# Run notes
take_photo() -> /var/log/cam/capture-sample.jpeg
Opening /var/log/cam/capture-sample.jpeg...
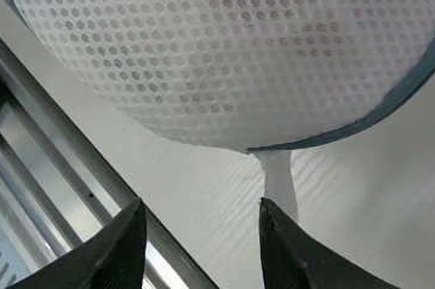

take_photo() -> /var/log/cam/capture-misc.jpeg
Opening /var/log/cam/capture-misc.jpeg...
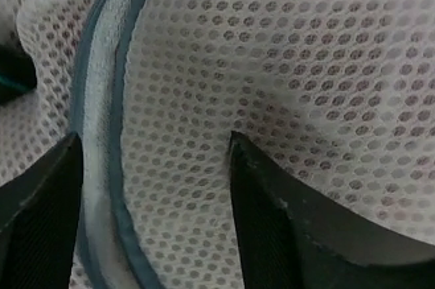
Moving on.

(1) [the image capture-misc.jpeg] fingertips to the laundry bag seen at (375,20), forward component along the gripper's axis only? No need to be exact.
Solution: 2 cm
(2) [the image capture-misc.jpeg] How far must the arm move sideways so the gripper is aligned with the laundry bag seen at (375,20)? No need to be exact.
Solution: 6 cm to the right
